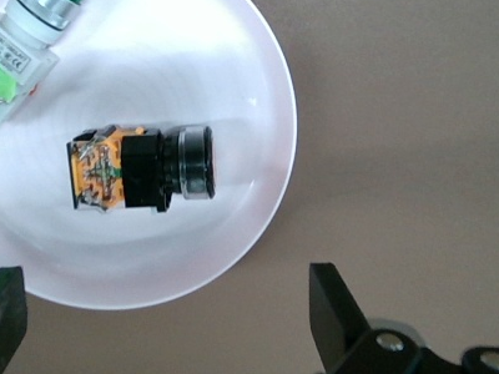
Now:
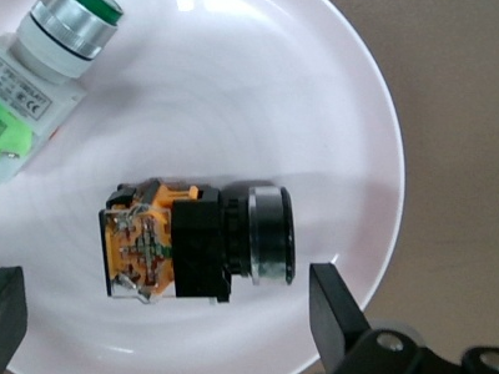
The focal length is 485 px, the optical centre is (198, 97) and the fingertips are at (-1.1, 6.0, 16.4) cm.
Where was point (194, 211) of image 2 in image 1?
[138, 142]
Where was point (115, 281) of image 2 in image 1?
[79, 197]
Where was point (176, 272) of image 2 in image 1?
[125, 188]
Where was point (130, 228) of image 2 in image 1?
[90, 155]
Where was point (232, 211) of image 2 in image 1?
[167, 143]
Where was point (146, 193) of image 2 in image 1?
[104, 133]
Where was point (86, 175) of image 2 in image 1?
[59, 122]
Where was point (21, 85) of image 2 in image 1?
[8, 47]
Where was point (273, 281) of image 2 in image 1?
[198, 195]
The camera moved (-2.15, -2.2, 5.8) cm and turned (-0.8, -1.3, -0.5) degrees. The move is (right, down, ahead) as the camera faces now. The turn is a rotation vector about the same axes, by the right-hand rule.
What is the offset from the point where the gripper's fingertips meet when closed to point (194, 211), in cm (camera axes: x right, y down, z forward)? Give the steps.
In image 1: (138, 142)
Lens distortion: small
Corrected for the turn = (138, 142) rotated by (0.8, 1.3, 0.5) degrees = (149, 135)
Shift in y = 135 - 211 = -76 px
Pixels from centre = 135 - 97 = 38 px
Depth = (focal length × move down - pixels from centre × move ahead) / shift = (485 × (-2.2) - 38 × 5.8) / (-76) = (-1067 - 220.4) / (-76) = -1287.4 / (-76) = 16.9 cm
Right of the camera = (x - centre x) × depth / focal length = (194 - 198) × 16.9 / 485 = -0.1 cm
Down from the camera = (y - centre y) × depth / focal length = (211 - 97) × 16.9 / 485 = 4.0 cm
From the fingertips = (right, down, depth) - fingertips = (-0.1, 4.0, 16.9) - (-1.1, 6.0, 16.4) = (1.0, -2.0, 0.5) cm
Between the fingers? no
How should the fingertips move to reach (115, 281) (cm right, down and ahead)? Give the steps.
In image 1: (79, 197)
Lens distortion: small
Corrected for the turn = (79, 197) rotated by (0.8, 1.3, 0.5) degrees = (90, 188)
Shift in y = 188 - 281 = -93 px
Pixels from centre = 188 - 97 = 91 px
Depth = (focal length × move down - pixels from centre × move ahead) / shift = (485 × (-2.2) - 91 × 5.8) / (-93) = (-1067 - 527.8) / (-93) = -1594.8 / (-93) = 17.1 cm
Right of the camera = (x - centre x) × depth / focal length = (115 - 198) × 17.1 / 485 = -2.9 cm
Down from the camera = (y - centre y) × depth / focal length = (281 - 97) × 17.1 / 485 = 6.5 cm
From the fingertips = (right, down, depth) - fingertips = (-2.9, 6.5, 17.1) - (-1.1, 6.0, 16.4) = (-1.8, 0.5, 0.7) cm
Between the fingers? maybe
